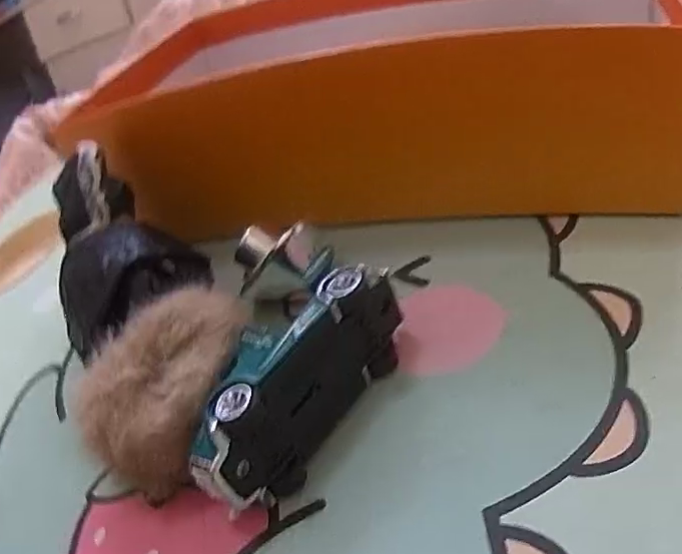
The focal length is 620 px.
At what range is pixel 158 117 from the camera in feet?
0.697

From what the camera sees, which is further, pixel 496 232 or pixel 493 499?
pixel 496 232

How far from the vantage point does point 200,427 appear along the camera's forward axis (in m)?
0.140

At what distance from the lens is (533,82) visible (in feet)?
0.551

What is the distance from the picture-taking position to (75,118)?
8.95 inches

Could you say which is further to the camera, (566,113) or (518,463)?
(566,113)

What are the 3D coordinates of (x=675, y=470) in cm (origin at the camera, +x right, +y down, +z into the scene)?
(7.2, 4.1, 11.5)

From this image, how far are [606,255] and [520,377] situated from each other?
55mm

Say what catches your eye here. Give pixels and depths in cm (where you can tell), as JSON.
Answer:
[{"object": "black lace-trimmed pouch", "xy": [111, 271]}, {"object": "tan fur ball", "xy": [151, 391], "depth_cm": 14.8}, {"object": "orange box", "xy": [412, 121], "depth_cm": 18.8}, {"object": "green toy car", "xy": [301, 391], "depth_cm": 14.1}]

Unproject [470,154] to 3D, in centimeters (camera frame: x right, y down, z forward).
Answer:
(3.9, -3.9, 19.1)

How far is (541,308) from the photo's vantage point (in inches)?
6.54

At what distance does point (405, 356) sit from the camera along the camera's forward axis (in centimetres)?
16.7

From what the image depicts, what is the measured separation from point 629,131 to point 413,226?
0.081 meters

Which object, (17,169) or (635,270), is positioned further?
(17,169)

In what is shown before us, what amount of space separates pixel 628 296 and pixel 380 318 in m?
0.071

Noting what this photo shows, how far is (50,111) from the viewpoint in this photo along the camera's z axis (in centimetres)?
62.0

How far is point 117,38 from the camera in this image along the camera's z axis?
4.419 feet

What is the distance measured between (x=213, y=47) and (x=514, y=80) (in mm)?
210
